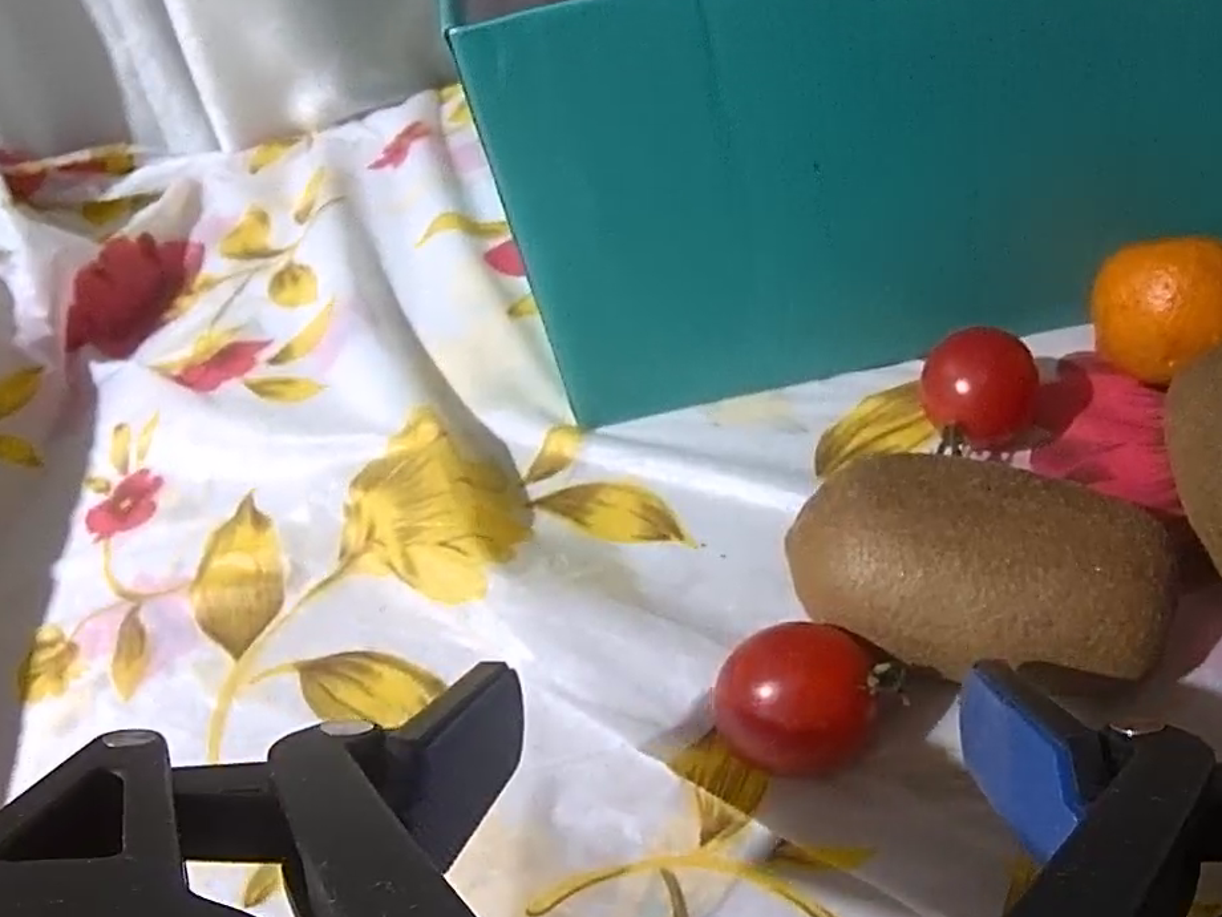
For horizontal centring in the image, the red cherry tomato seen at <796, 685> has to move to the left.
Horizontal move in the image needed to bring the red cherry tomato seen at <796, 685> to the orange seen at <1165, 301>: right.
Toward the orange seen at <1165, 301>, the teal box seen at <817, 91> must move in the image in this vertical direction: down.
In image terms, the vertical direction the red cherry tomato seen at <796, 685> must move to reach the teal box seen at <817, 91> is up.
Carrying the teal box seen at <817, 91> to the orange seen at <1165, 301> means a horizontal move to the right in the frame.
